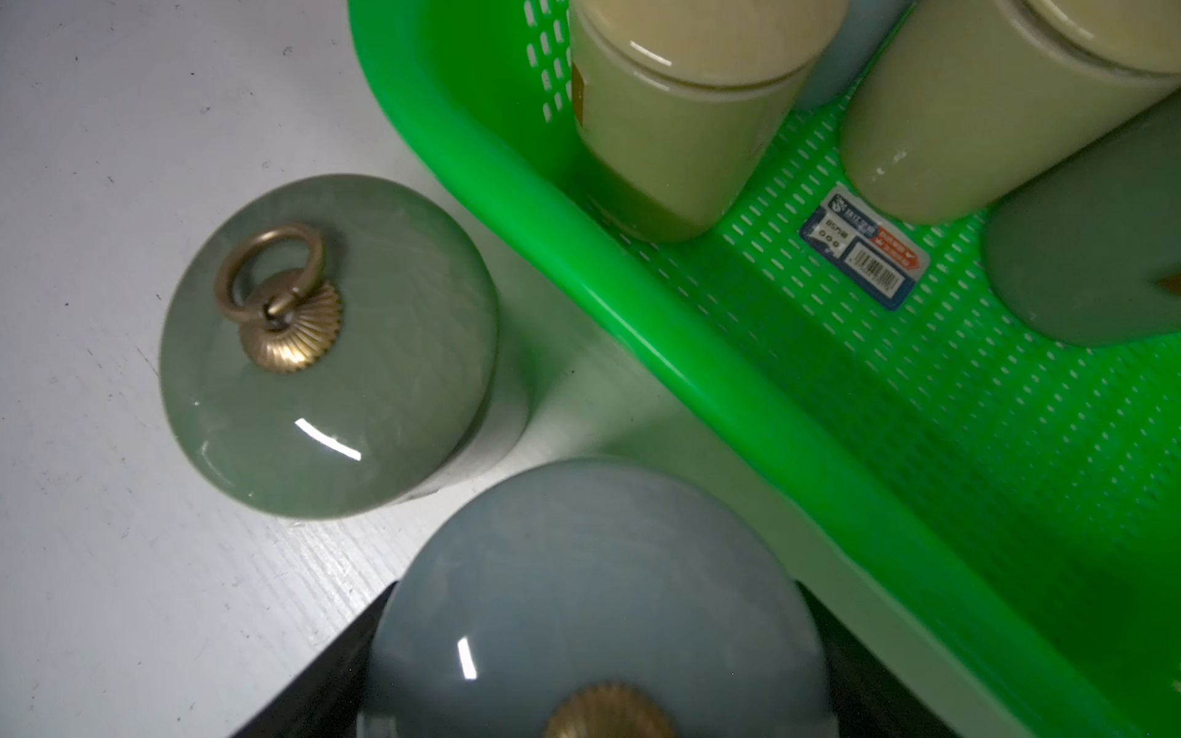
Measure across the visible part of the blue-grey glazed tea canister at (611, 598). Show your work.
Actual size ~ 7.3 cm
Opposite edges: (389, 598), (802, 598)
Size in pixels = 802 - 389 = 413 px
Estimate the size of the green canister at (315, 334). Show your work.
Actual size ~ 7.8 cm
Opposite edges: (214, 233), (444, 463)
Size in pixels = sqrt((444 - 214)**2 + (463 - 233)**2) = 325 px
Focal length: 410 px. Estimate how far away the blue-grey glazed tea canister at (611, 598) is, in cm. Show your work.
Depth = focal length * actual size / size in pixels = 410 * 7.3 / 413 = 7.2 cm
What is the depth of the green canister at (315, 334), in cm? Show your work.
Depth = focal length * actual size / size in pixels = 410 * 7.8 / 325 = 9.8 cm
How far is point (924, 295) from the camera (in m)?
0.193
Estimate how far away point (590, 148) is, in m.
0.151
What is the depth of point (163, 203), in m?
0.196
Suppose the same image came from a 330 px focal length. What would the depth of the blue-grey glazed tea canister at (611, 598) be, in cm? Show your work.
Depth = focal length * actual size / size in pixels = 330 * 7.3 / 413 = 5.8 cm
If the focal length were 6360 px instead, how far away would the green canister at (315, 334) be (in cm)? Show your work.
Depth = focal length * actual size / size in pixels = 6360 * 7.8 / 325 = 152.6 cm
